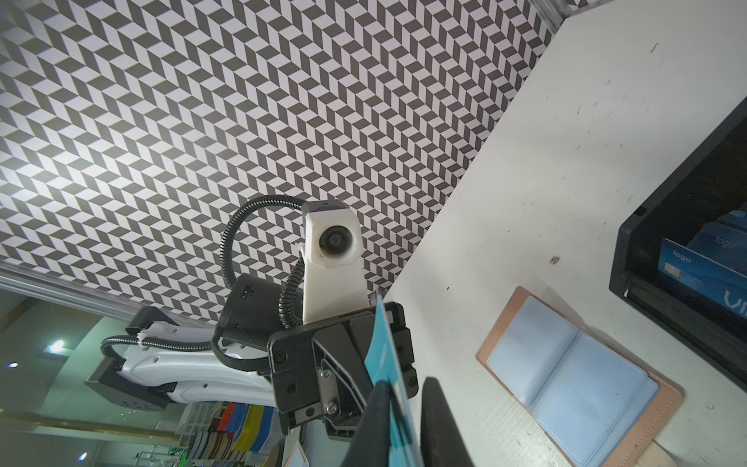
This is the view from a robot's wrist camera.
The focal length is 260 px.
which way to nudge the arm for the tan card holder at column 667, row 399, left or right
right
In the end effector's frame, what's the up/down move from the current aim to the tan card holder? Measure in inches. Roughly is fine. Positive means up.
-4
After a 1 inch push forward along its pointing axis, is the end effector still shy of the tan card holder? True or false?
true
